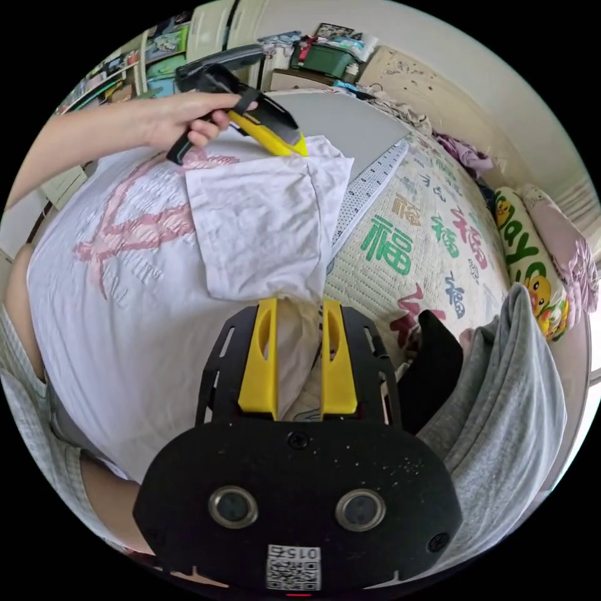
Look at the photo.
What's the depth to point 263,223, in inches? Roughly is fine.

I'd say 7 inches.

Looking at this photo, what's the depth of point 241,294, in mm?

Maybe 162 millimetres.

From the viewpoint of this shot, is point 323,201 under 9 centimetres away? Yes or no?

No

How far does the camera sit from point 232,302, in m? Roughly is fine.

It's roughly 0.16 metres from the lens.

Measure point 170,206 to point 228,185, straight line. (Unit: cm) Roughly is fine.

It's about 8 centimetres.

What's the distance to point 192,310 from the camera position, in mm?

It's about 153 millimetres away.

